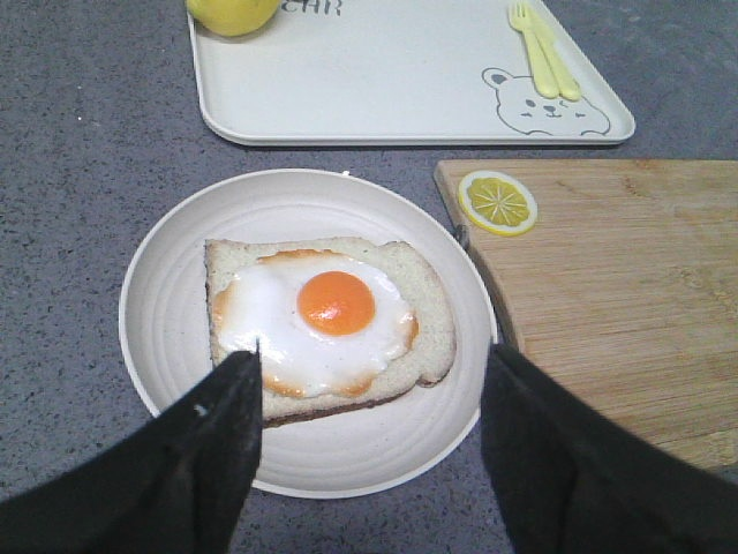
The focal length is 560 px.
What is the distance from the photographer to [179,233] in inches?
12.50

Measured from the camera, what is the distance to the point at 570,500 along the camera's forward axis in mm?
79

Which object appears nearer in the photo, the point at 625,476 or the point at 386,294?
the point at 625,476

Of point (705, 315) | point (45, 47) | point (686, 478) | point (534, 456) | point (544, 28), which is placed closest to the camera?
point (686, 478)

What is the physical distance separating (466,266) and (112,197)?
21.7 centimetres

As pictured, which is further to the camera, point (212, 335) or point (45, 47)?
point (45, 47)

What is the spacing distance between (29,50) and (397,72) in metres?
0.28

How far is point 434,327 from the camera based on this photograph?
0.32 meters

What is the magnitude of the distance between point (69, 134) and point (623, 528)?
1.275ft

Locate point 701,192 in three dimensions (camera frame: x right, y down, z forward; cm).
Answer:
(26.6, -4.7, 45.8)

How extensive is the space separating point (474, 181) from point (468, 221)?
37mm

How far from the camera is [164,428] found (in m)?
0.08

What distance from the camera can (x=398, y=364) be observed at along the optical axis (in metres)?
0.30

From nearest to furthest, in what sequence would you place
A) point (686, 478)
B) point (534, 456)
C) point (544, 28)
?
1. point (686, 478)
2. point (534, 456)
3. point (544, 28)

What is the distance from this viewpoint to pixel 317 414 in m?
0.28

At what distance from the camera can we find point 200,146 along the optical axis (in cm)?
38.7

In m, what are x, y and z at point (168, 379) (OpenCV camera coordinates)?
(-0.096, 0.061, 0.272)

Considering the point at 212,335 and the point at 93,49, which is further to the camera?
the point at 93,49

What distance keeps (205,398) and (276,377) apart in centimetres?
18.4

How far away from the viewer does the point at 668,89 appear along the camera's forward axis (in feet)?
1.91

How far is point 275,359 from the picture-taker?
0.28m

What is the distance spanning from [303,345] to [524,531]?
0.20m

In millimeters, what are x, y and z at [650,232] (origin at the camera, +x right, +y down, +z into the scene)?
(205, -14, 415)
